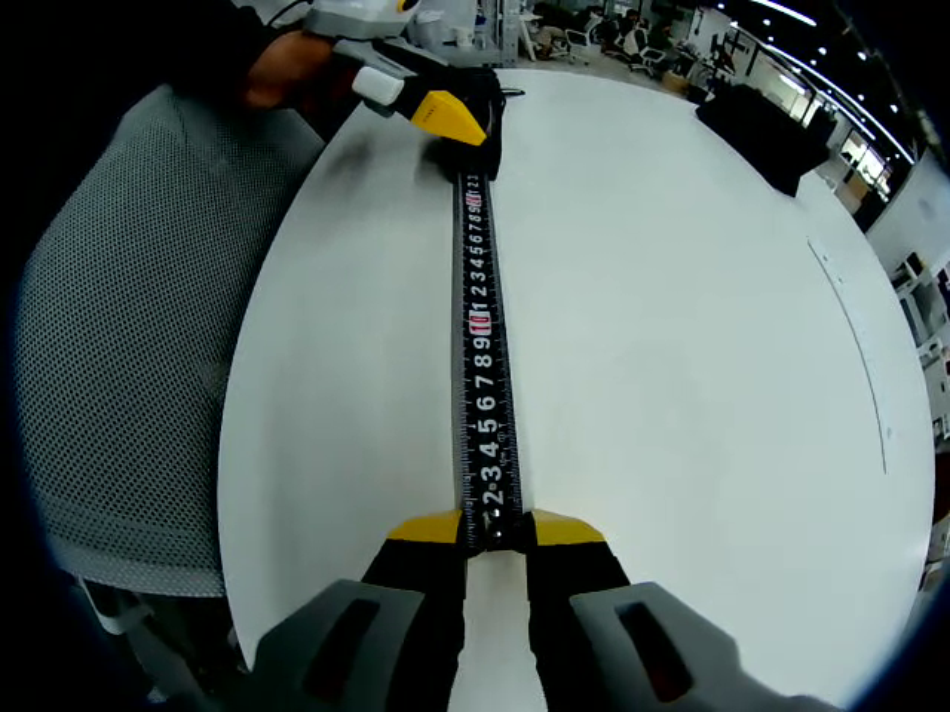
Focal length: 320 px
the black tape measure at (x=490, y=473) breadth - 0.024 meters
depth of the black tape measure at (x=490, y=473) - 0.117 meters
